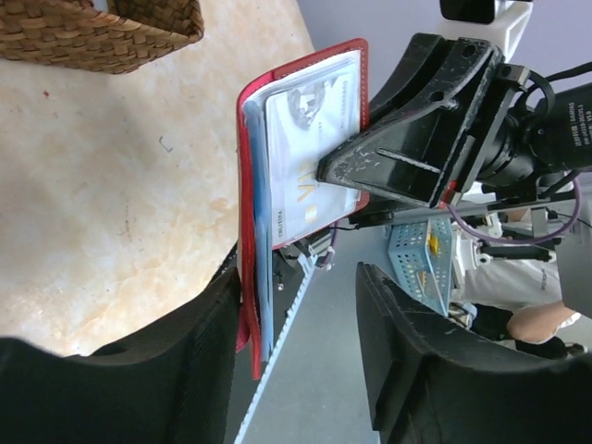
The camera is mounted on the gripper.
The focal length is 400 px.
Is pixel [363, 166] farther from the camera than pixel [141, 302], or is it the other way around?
pixel [141, 302]
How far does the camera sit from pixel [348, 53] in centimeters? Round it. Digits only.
19
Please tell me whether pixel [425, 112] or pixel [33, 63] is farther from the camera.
pixel [33, 63]
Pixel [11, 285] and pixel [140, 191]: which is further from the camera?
pixel [140, 191]
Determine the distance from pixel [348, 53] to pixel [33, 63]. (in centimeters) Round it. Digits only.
21
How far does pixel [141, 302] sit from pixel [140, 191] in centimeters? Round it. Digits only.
9
